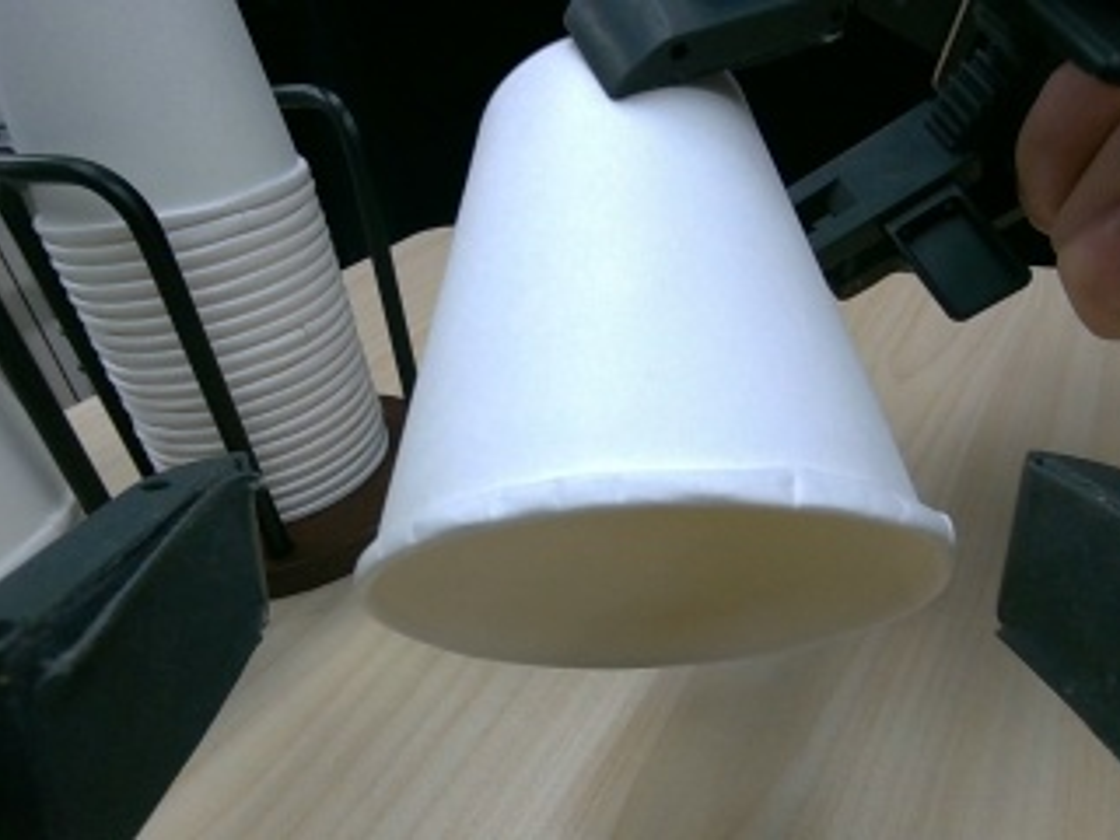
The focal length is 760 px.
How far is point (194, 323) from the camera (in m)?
0.185
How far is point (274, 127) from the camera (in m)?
0.210
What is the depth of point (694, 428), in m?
0.070
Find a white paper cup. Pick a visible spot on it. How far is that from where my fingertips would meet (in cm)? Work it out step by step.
Where the fingertips would meet: at (635, 470), depth ≈ 11.4 cm
White paper cup: at (600, 334), depth ≈ 7.8 cm
Forward = object depth − fingertip depth = 7.8 − 11.4 = -3.6 cm
Right of the fingertips ≈ -0.7 cm
Down from the fingertips ≈ -1.6 cm
Straight-line distance = √(forward² + right² + down²) = √((-3.6)² + (-0.7)² + (-1.6)²) = 4.0 cm
